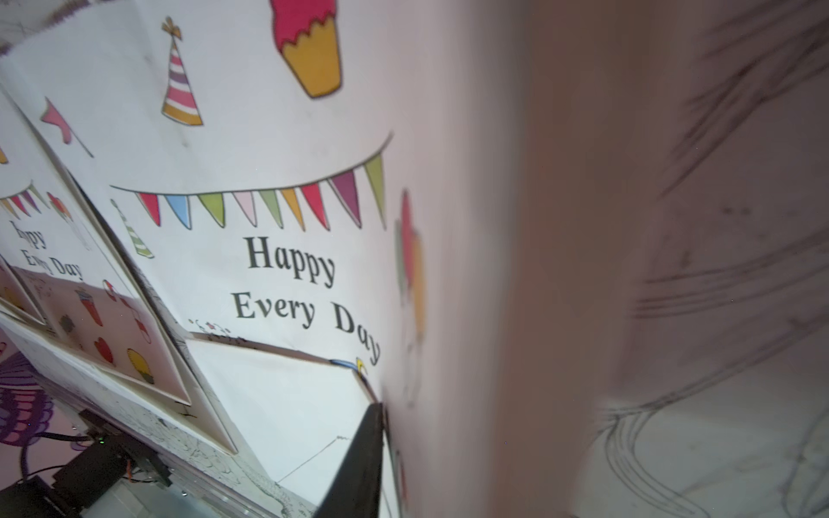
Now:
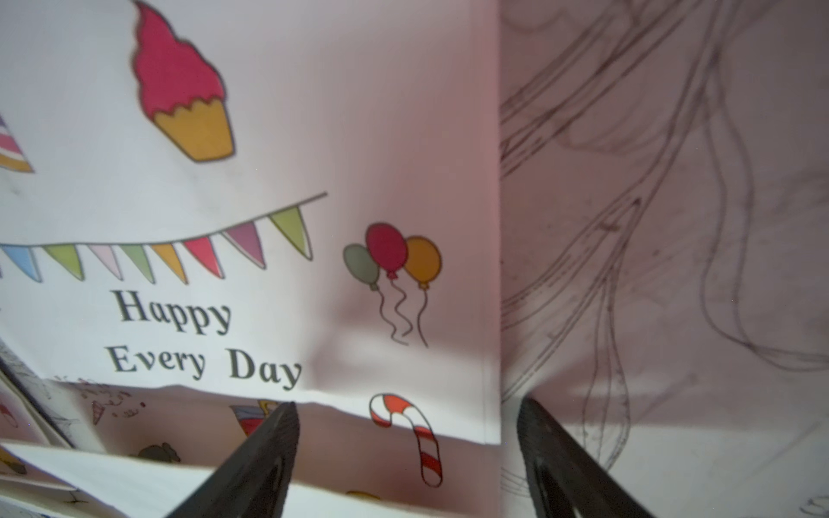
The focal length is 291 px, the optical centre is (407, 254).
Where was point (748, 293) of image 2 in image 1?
out of view
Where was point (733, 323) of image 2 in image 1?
out of view
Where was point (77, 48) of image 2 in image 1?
out of view
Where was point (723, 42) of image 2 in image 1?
out of view
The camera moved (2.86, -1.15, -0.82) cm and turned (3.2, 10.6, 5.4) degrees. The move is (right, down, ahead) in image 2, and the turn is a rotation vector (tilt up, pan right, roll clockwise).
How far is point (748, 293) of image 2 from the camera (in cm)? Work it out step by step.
Same point in image 1: out of view, so can't triangulate
Depth ~ 6.8 cm
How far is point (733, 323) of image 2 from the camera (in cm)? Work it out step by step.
Same point in image 1: out of view, so can't triangulate
Depth ~ 7.2 cm
